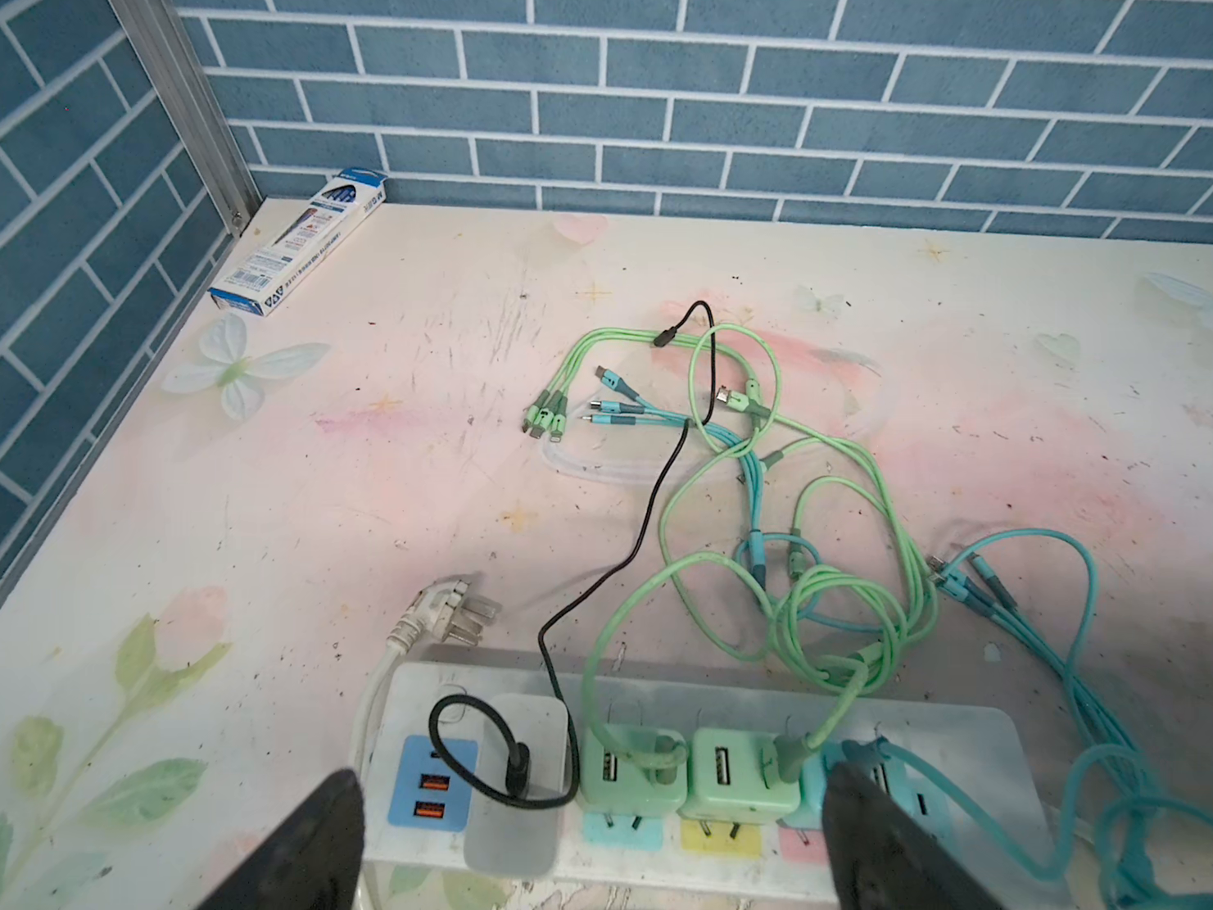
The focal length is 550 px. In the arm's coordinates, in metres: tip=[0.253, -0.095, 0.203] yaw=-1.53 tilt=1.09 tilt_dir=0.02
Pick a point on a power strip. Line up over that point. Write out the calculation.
Power strip: pixel (661, 853)
Where the gripper would land: (563, 851)
Offset right in the picture ~ 0.040 m
Offset up in the picture ~ 0.000 m
Picture right, in the arm's axes = (cos(yaw), sin(yaw)) = (cos(-1.53), sin(-1.53)) = (0.041, -0.999)
Picture up, in the arm's axes = (-sin(yaw), cos(yaw)) = (0.999, 0.041)
Move = offset right * picture right + offset up * picture up = 0.040 * (0.041, -0.999) + 0.000 * (0.999, 0.041) = (0.002, -0.040) m
New position = tip + move = (0.253, -0.095) + (0.002, -0.040) = (0.255, -0.135) m
Length of the move = sqrt(0.002**2 + (-0.040)**2) = 0.040 m
Lined up to begin with (within 0.02 m)? 0.040 >= 0.02, so no
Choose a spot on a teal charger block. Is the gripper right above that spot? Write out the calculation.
Teal charger block: pixel (743, 791)
Where the gripper would land: (563, 851)
Offset right in the picture ~ 0.065 m
Offset up in the picture ~ 0.015 m
Picture right, in the arm's axes = (cos(yaw), sin(yaw)) = (cos(-1.53), sin(-1.53)) = (0.041, -0.999)
Picture up, in the arm's axes = (-sin(yaw), cos(yaw)) = (0.999, 0.041)
Move = offset right * picture right + offset up * picture up = 0.065 * (0.041, -0.999) + 0.015 * (0.999, 0.041) = (0.018, -0.064) m
New position = tip + move = (0.253, -0.095) + (0.018, -0.064) = (0.271, -0.159) m
Length of the move = sqrt(0.018**2 + (-0.064)**2) = 0.066 m
Lined up (within 0.02 m)? 0.066 >= 0.02, so no
